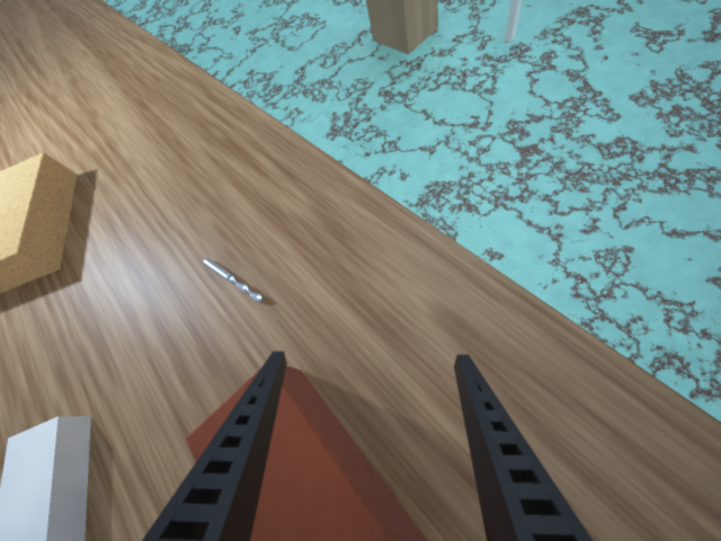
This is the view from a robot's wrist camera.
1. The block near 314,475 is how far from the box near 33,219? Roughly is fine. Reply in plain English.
They're about 39 centimetres apart.
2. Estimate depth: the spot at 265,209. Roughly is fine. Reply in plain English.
Close to 30 centimetres.
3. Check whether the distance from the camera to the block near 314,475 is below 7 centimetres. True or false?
false
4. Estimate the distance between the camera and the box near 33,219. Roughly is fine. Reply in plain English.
I'd estimate 32 centimetres.
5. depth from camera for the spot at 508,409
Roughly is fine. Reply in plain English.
Approximately 19 centimetres.
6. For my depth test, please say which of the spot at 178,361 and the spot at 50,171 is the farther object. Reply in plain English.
The spot at 50,171, by depth.
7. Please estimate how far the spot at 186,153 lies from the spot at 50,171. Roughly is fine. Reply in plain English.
The distance is about 16 centimetres.
